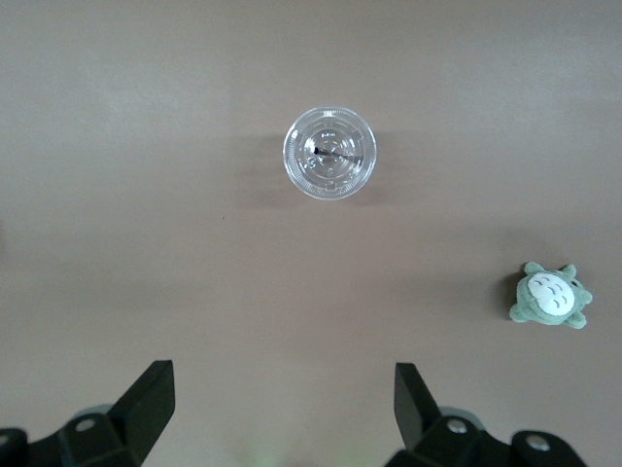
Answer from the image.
1. Distance of point 516,211 from the lens? Measure in centimeters.
Approximately 54.7 centimeters.
2. Distance of point 235,136 from the lens? Measure in centimeters.
Approximately 53.4 centimeters.
3. Distance of point 209,57 from the lens? Measure in centimeters.
Approximately 51.2 centimeters.
